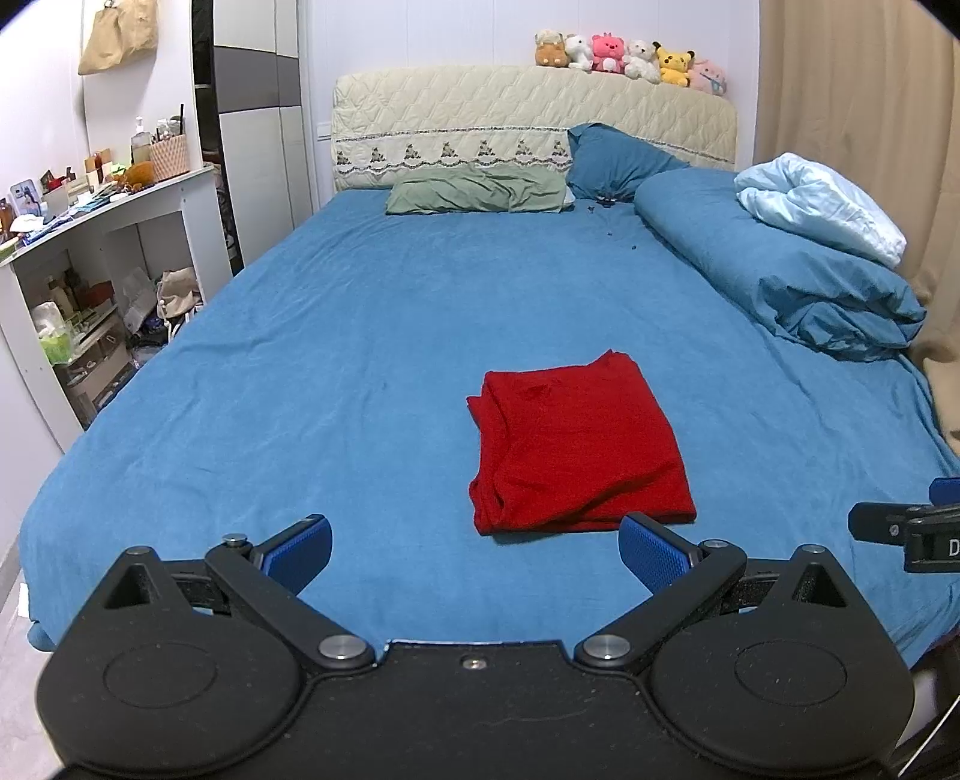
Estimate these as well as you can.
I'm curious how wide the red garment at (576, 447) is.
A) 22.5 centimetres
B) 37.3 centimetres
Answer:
A)
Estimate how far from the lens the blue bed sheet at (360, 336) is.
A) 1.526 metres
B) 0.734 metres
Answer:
B)
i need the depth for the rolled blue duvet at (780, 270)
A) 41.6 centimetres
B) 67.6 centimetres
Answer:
B)
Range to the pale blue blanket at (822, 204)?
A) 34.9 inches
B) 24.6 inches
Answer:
B)
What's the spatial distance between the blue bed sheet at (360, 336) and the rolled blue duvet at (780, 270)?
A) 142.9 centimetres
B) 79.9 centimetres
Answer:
B)
